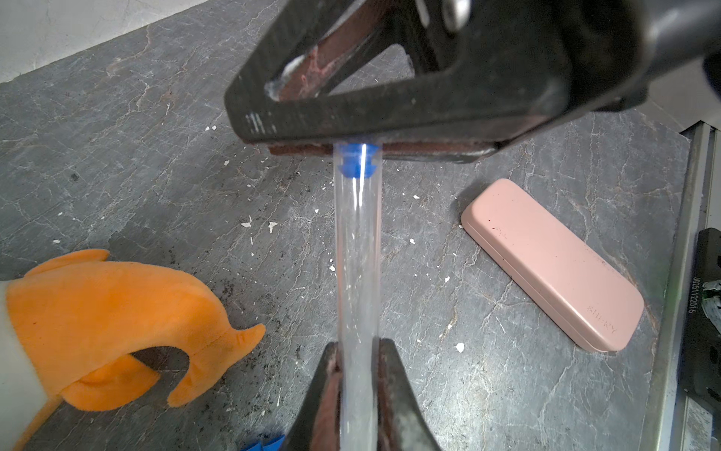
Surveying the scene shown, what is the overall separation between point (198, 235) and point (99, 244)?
0.274 feet

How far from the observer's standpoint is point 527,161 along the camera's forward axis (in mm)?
324

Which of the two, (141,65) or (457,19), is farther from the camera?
(141,65)

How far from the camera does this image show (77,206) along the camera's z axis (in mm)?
240

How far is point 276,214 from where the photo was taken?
0.26 m

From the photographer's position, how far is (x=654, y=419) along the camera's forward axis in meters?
0.21

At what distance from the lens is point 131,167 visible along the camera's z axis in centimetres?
26.3

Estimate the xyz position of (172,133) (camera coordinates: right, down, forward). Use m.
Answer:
(-0.213, -0.086, 0.286)

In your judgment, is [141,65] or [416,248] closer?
[416,248]

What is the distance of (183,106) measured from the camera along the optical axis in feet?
1.00

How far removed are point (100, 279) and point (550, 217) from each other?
1.226ft

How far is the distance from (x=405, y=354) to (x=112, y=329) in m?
0.21

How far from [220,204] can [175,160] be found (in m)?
0.07

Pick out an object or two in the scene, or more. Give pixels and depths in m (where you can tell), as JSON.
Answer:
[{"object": "clear tube", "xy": [357, 253]}, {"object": "sixth stopper", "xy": [358, 161]}, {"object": "counter", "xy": [156, 156], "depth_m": 0.271}, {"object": "white crumbs", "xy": [460, 346], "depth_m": 0.222}]

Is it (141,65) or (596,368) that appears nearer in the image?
(596,368)

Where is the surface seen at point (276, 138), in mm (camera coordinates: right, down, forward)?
(-23, -20, 71)

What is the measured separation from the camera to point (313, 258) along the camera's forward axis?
24.2cm

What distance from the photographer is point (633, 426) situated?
0.683 feet
